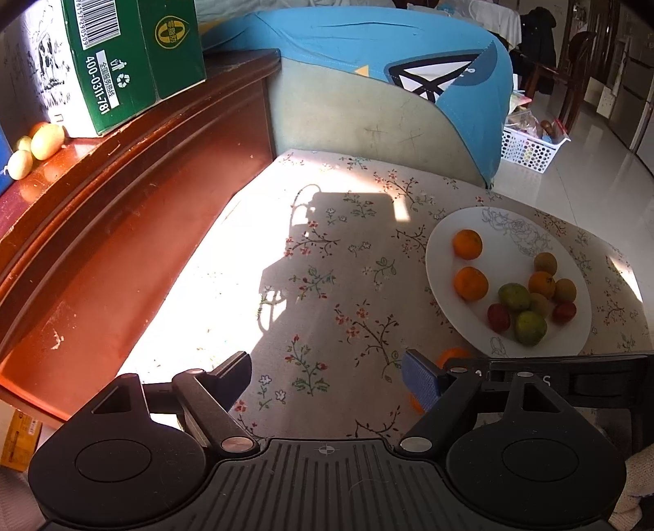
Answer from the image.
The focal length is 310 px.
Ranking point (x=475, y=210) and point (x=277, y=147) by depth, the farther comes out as point (x=277, y=147).
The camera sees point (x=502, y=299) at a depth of 24.9 centimetres.
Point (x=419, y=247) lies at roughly 30.9 centimetres from the camera.
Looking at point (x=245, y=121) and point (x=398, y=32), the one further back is point (x=245, y=121).
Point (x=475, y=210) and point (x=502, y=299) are 12.4 centimetres apart.
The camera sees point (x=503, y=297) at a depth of 24.8 centimetres.
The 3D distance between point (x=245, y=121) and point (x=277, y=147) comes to 10.7 centimetres.
